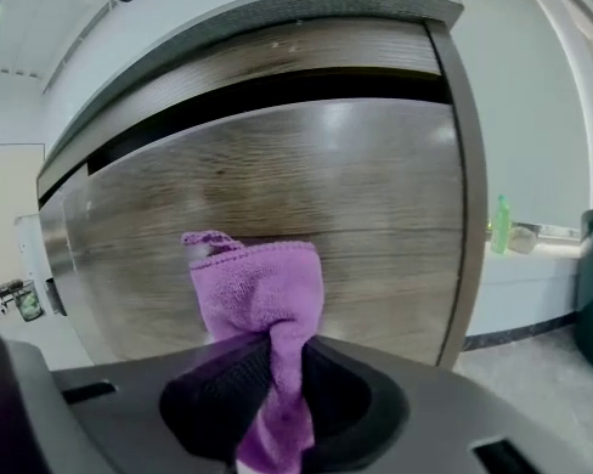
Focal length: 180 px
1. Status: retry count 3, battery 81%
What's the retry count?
The retry count is 3.
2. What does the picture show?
A gripper holds a purple cloth in front of a wood-grain panel with a dark gap along its top.
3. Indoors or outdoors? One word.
Indoors
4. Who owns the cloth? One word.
Unknown
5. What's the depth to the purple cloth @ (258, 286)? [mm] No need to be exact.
99 millimeters from the camera.
